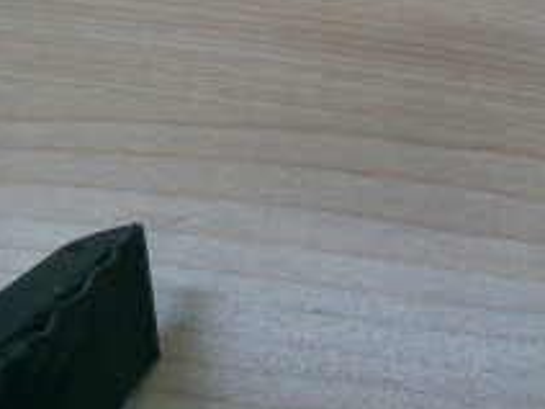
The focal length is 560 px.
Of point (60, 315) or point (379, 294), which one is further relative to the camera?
point (379, 294)

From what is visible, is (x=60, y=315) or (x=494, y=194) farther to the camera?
(x=494, y=194)

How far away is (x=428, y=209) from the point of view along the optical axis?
0.345ft

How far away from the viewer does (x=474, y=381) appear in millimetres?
90

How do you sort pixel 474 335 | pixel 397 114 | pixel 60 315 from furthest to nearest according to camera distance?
pixel 397 114 → pixel 474 335 → pixel 60 315

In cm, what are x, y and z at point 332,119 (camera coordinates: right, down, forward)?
(1.3, -1.8, 11.8)

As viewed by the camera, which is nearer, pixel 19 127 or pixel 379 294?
pixel 379 294

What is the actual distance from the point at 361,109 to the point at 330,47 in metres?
0.019

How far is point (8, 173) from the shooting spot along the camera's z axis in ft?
0.409

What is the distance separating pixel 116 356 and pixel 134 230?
0.056 feet

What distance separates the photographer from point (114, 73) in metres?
0.133

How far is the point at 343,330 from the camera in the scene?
0.098m

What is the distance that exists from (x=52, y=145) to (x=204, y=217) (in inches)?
1.50

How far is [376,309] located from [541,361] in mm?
30

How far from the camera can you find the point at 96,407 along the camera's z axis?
0.074 metres

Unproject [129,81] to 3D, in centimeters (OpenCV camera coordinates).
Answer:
(-3.1, -2.7, 13.1)

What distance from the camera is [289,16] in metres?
0.133

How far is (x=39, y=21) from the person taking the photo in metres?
0.144

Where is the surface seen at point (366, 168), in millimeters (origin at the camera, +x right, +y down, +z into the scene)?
(19, -7, 111)

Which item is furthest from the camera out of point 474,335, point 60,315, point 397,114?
point 397,114

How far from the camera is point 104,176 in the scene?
121 millimetres

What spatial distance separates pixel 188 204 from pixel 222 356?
0.102ft
